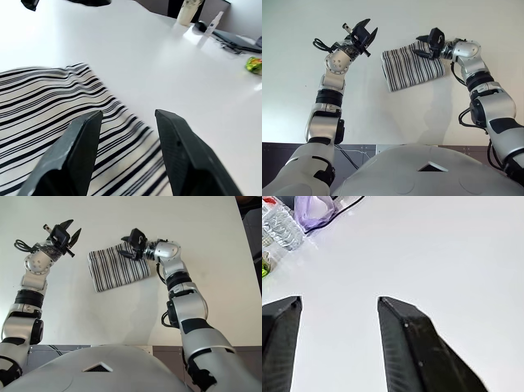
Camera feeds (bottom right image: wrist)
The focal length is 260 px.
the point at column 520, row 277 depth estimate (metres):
0.22
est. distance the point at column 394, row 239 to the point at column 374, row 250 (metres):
0.03
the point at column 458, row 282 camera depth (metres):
0.25
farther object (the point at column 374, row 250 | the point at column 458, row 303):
point at column 374, row 250
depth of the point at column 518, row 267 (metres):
0.23
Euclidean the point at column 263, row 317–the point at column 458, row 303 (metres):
0.18
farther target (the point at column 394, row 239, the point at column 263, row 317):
point at column 394, row 239
